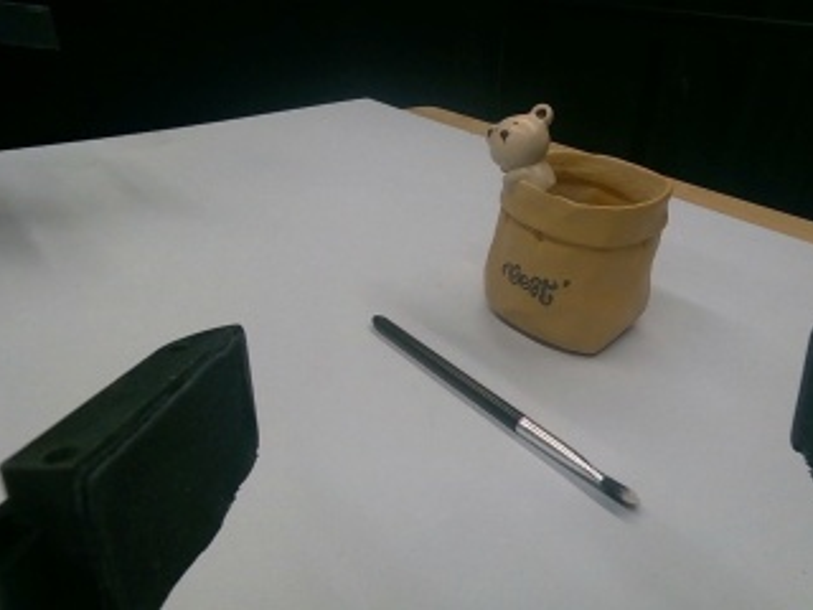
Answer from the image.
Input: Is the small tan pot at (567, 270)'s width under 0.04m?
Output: No
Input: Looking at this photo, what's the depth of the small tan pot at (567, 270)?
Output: Around 245mm
